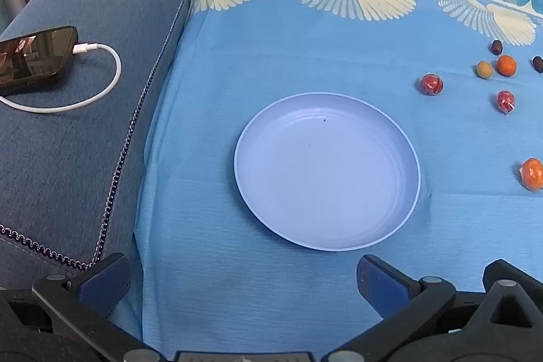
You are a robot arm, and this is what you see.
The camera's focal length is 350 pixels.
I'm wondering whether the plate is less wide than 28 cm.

yes

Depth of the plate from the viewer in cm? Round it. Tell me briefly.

The range from the camera to the plate is 36 cm.

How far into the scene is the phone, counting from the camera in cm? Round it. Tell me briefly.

The phone has a depth from the camera of 25 cm.

